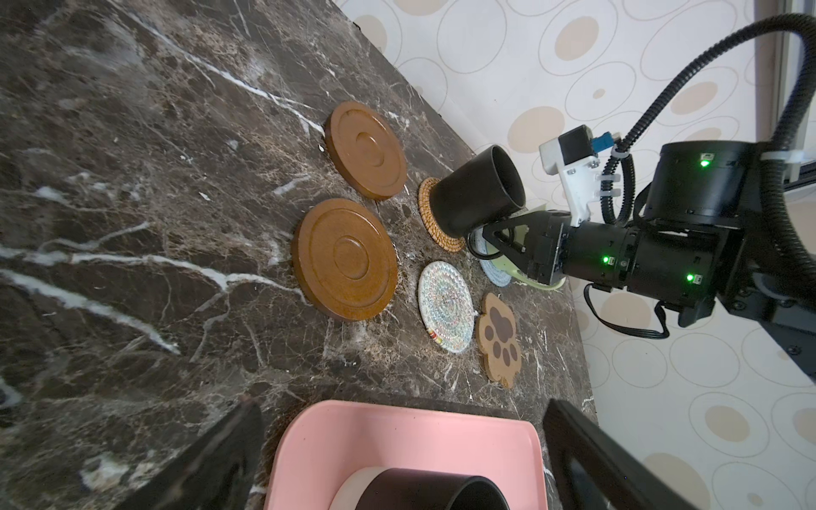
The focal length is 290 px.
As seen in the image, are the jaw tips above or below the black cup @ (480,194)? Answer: below
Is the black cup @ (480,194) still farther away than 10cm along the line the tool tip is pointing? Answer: yes
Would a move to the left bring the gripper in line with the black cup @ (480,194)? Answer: no
